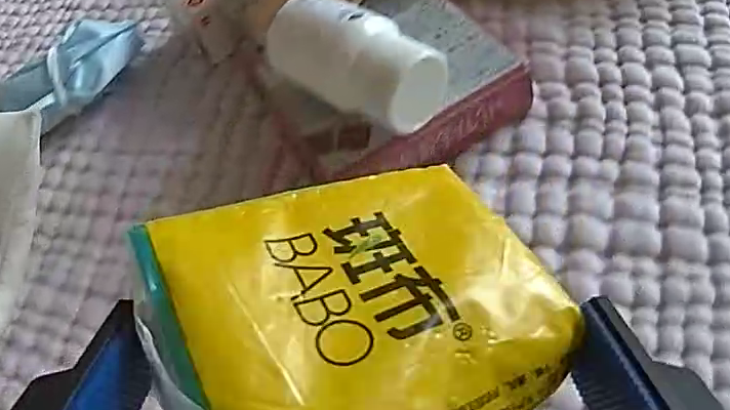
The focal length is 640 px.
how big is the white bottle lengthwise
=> I'd guess 6.4 centimeters.
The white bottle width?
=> roughly 3.3 centimeters
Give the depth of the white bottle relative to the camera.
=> Around 20.1 centimeters.
